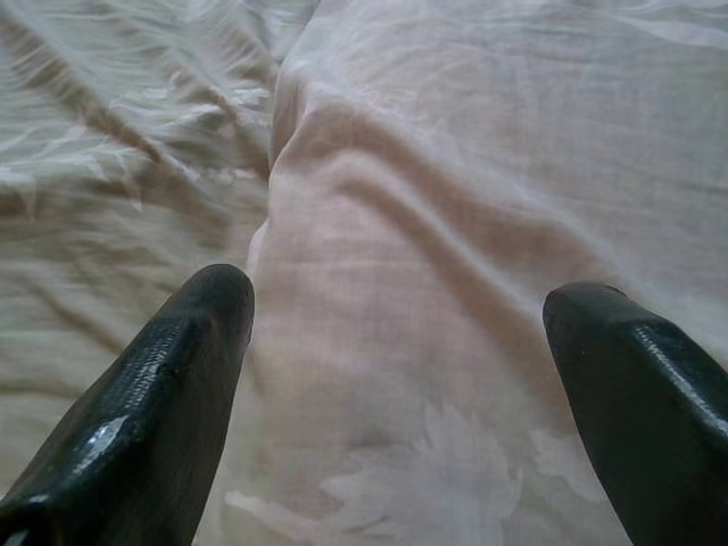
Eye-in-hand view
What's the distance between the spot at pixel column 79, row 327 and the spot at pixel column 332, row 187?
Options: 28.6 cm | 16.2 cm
16.2 cm
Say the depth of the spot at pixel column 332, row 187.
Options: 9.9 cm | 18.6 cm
18.6 cm
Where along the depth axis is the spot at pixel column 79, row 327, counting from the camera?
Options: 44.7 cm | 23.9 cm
23.9 cm
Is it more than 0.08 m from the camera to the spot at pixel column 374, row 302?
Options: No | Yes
Yes
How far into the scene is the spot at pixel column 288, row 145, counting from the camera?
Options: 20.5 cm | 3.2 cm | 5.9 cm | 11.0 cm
20.5 cm
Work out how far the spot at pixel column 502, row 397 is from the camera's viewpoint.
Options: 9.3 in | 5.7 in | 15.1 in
5.7 in
